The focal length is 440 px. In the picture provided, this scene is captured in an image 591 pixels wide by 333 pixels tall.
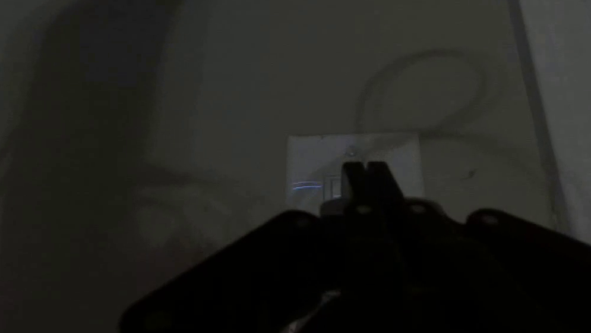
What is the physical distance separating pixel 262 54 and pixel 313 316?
0.781 ft

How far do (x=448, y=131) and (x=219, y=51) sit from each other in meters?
0.164

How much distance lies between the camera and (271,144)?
0.913ft

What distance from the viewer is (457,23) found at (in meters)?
0.286

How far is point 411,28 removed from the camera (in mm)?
290

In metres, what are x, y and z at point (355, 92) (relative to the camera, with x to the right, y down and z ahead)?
(0.039, -0.048, 0.281)

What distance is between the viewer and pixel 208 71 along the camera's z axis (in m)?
0.303

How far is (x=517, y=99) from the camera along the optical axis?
263 mm

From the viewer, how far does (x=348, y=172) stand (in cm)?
16.2

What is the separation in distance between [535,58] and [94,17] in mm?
315

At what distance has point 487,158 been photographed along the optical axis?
25.4cm

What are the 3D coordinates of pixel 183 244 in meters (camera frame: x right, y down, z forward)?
(-0.068, 0.047, 0.264)

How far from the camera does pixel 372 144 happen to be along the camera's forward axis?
268 mm

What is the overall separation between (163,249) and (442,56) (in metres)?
0.213

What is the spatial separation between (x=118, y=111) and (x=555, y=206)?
28.0 cm

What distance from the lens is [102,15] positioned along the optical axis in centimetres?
33.3

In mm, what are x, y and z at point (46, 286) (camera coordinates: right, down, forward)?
(-152, 73, 267)

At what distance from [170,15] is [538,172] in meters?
0.269
